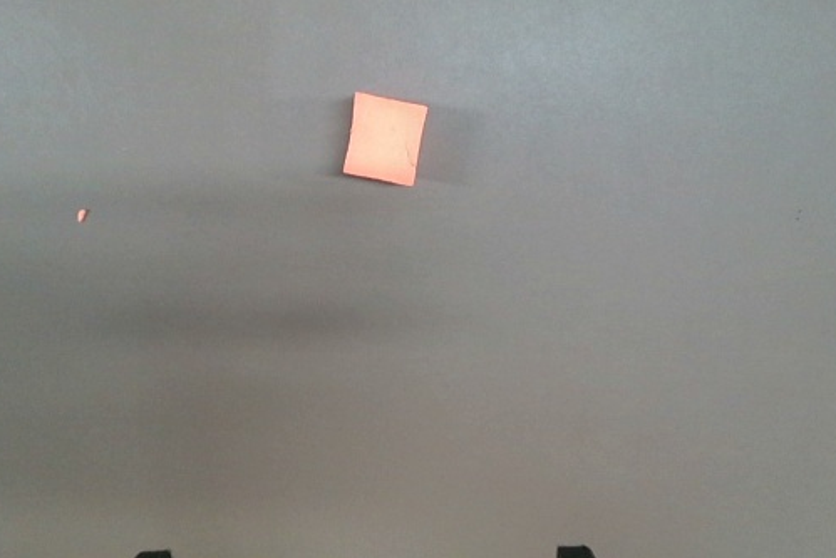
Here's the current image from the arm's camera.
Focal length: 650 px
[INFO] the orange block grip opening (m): 0.058
